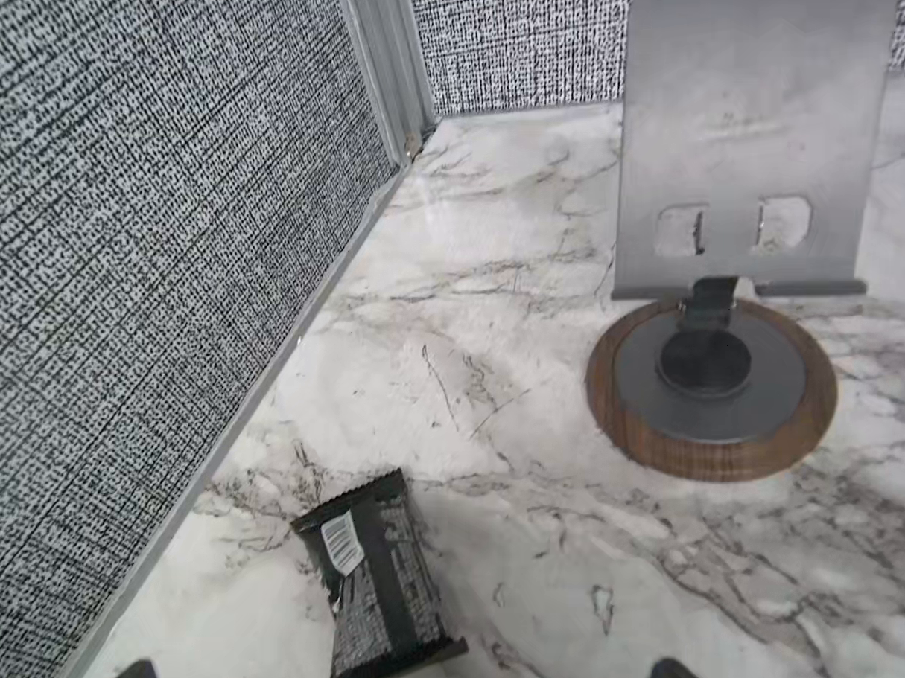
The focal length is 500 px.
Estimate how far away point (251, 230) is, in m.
0.373
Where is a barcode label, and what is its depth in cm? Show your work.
Pixel: (340, 531)
Edges: (334, 519), (351, 571)
Size in the image = sqrt((351 - 334)^2 + (571 - 519)^2) = 55 px
Actual size ≈ 2.2 cm
Depth = focal length * actual size / size in the image = 500 * 2.2 / 55 = 20.0 cm
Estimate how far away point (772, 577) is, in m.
0.174
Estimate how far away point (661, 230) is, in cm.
17.0
